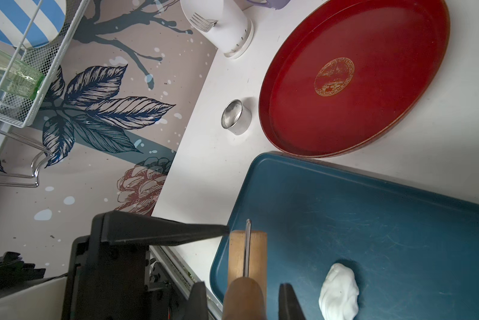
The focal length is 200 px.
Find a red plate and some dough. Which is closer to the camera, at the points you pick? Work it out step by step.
Red plate: pixel (353, 66), depth ~ 33.9 cm
Dough: pixel (340, 289), depth ~ 23.9 cm
Depths: 23.9 < 33.9
Closer to the camera: dough
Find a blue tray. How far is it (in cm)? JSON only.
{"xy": [446, 259], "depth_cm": 20.7}
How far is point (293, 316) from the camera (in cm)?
7.4
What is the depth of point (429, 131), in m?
0.25
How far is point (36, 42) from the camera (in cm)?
42.9
